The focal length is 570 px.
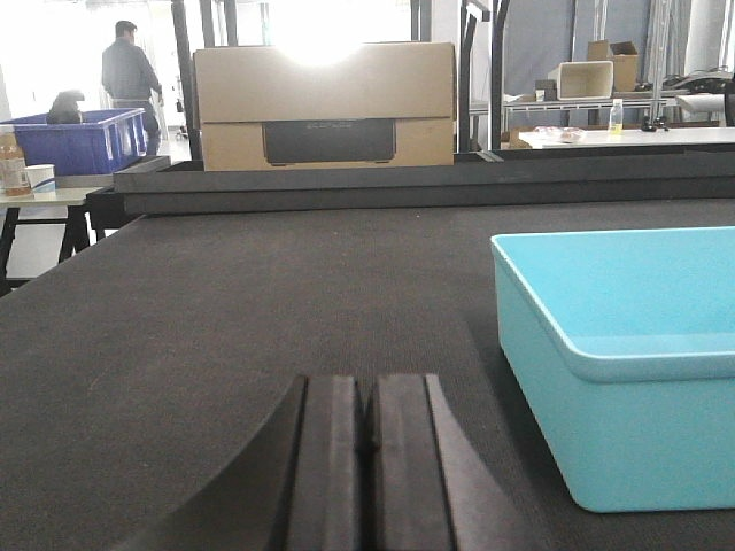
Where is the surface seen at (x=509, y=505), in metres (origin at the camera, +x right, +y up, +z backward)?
(0.020, -0.033, -0.075)

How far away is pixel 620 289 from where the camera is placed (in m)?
0.506

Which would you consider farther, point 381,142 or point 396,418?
point 381,142

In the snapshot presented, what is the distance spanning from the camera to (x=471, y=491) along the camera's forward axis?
76 millimetres

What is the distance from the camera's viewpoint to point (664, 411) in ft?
0.949

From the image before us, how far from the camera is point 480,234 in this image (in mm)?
859

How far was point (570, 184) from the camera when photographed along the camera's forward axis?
1039mm

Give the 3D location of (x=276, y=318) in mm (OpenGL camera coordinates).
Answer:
(-81, -70, -588)

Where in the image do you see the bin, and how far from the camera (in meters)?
(626, 367), 0.280 meters

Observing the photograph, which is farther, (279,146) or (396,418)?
(279,146)

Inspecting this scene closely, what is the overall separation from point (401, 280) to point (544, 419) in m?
0.328

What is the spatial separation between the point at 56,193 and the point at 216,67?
0.782 m

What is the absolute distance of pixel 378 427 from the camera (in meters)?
0.089

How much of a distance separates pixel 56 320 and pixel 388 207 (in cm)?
60.0

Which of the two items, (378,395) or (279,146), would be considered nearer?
(378,395)

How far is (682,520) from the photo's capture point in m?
0.303

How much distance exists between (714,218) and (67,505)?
0.950 meters

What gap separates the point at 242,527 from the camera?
2.68 inches
